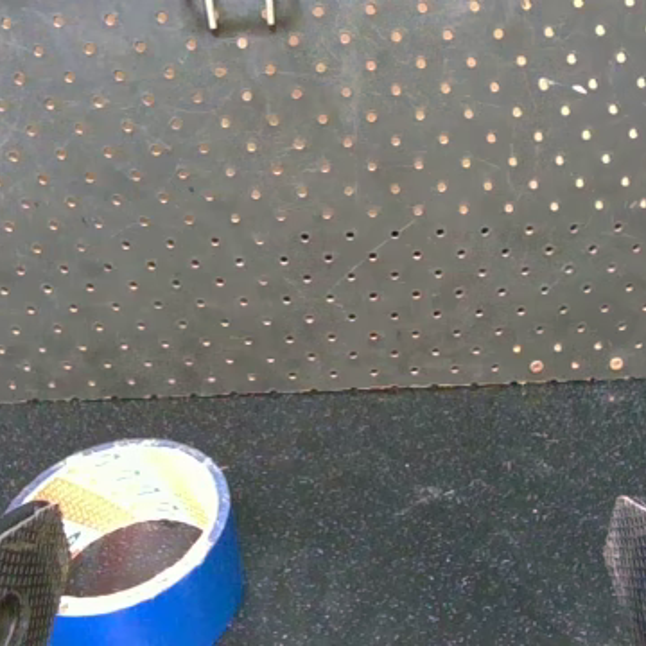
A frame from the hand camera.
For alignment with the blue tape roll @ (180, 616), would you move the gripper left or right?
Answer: Left
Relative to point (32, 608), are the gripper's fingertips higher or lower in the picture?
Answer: Higher
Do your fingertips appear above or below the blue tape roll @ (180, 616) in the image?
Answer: Above
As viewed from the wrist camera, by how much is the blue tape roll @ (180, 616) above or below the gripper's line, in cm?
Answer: Down 11.9 centimeters
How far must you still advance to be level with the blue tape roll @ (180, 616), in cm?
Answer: 6.3 centimeters
